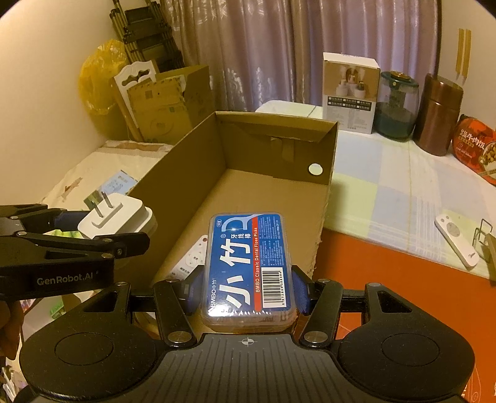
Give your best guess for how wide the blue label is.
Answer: 0.043 metres
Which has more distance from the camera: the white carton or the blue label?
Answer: the white carton
